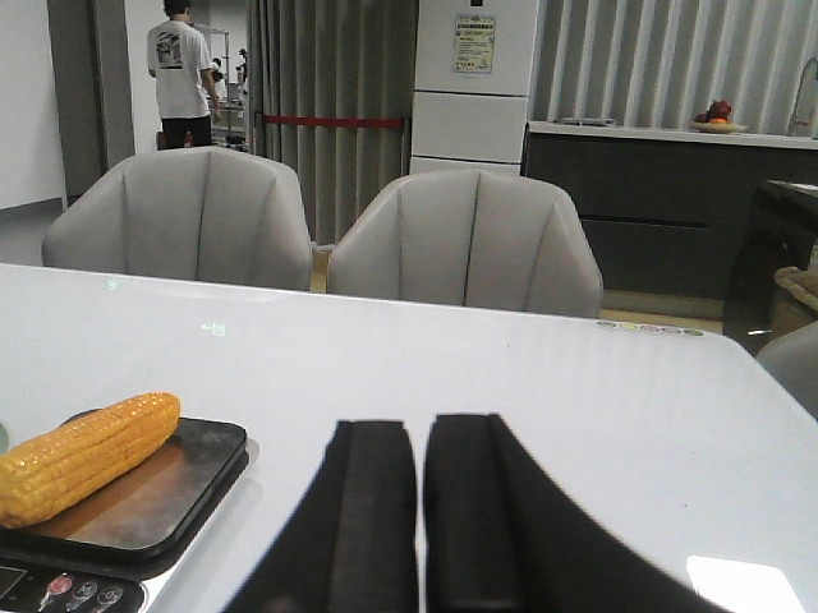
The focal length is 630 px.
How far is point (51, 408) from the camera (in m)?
0.56
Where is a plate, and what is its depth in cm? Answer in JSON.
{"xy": [717, 127], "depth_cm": 313.8}
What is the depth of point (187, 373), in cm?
64.2
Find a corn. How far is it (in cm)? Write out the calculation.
Pixel: (55, 469)
Opposite edges: (71, 422), (101, 487)
Size in pixels = √((101 - 71)² + (487 - 422)²) = 72 px
True size ≈ 4.4 cm
Depth = focal length · true size / size in pixels = 630 · 4.4 / 72 = 38.5 cm
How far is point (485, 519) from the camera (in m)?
0.09
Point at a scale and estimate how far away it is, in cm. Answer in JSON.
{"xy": [83, 561], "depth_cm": 35.0}
